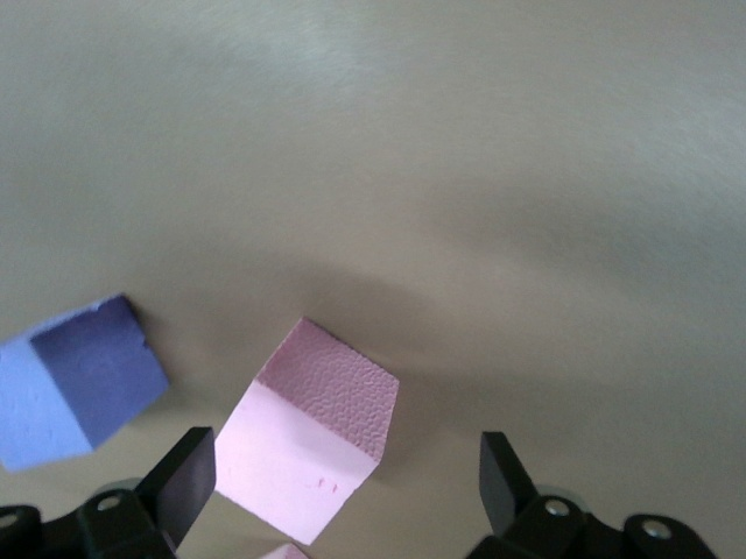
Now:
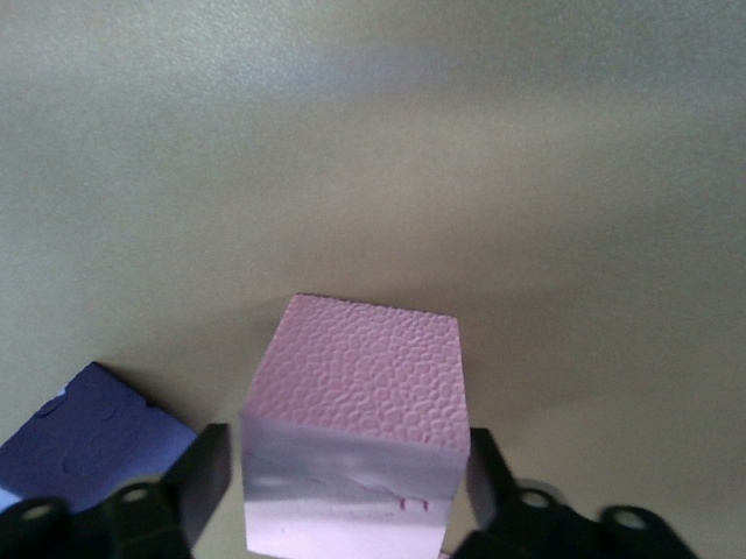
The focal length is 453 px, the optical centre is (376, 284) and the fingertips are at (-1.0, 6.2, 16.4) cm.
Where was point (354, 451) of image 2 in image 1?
[310, 434]
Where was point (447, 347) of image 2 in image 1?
[387, 396]
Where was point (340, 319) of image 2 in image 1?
[327, 348]
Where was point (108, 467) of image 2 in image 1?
[105, 377]
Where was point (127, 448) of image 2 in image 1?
[120, 369]
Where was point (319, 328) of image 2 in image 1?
[312, 348]
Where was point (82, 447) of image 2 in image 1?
[94, 355]
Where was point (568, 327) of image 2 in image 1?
[466, 417]
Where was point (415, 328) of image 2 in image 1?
[371, 375]
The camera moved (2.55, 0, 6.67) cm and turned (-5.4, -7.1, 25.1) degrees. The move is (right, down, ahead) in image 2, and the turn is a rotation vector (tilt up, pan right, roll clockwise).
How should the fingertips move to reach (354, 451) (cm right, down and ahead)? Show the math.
Same point in image 1: (310, 434)
Lens distortion: small
Without the rotation = (310, 434) rotated by (5.4, 7.1, -25.1) degrees = (424, 390)
Disparity in x = 424 - 354 = 70 px
Pixels from centre = 424 - 376 = 48 px
Depth = (focal length * move right - pixels from centre * move ahead) / disparity = (453 * 2.55 - 48 * 6.67) / 70 = (1155.15 - 320.16) / 70 = 834.99 / 70 = 11.9 cm
Right of the camera = (x - centre x) * depth / focal length = (354 - 376) * 11.9 / 453 = -0.6 cm
Down from the camera = (y - centre y) * depth / focal length = (451 - 284) * 11.9 / 453 = 4.4 cm
From the fingertips = (right, down, depth) - fingertips = (-0.6, 4.4, 11.9) - (-1.0, 6.2, 16.4) = (0.4, -1.8, -4.5) cm
Would the fingertips close on that exact spot? no
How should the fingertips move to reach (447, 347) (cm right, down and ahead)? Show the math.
Same point in image 1: (387, 396)
Lens distortion: small
Without the rotation = (387, 396) rotated by (5.4, 7.1, -25.1) degrees = (479, 327)
Disparity in x = 479 - 447 = 32 px
Pixels from centre = 479 - 376 = 103 px
Depth = (focal length * move right - pixels from centre * move ahead) / disparity = (453 * 2.55 - 103 * 6.67) / 32 = (1155.15 - 687.01) / 32 = 468.14 / 32 = 14.6 cm
Right of the camera = (x - centre x) * depth / focal length = (447 - 376) * 14.6 / 453 = 2.3 cm
Down from the camera = (y - centre y) * depth / focal length = (347 - 284) * 14.6 / 453 = 2.0 cm
From the fingertips = (right, down, depth) - fingertips = (2.3, 2.0, 14.6) - (-1.0, 6.2, 16.4) = (3.3, -4.2, -1.8) cm
Would the fingertips close on that exact spot? no
